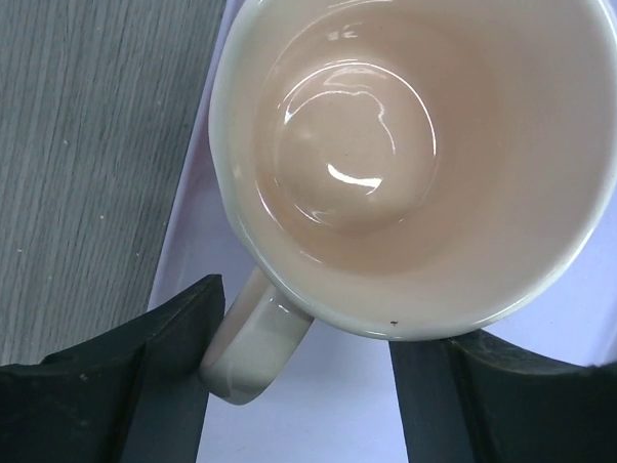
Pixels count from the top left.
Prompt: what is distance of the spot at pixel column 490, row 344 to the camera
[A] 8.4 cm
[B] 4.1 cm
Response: A

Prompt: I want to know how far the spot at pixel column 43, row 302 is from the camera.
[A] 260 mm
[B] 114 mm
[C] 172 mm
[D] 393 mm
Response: C

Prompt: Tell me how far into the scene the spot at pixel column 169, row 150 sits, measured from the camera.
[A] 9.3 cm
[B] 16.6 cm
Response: B

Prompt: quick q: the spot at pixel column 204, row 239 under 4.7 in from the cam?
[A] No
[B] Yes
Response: A

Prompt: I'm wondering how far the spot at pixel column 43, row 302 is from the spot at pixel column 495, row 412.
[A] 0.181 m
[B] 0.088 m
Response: A

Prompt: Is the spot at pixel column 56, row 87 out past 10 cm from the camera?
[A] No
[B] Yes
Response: B

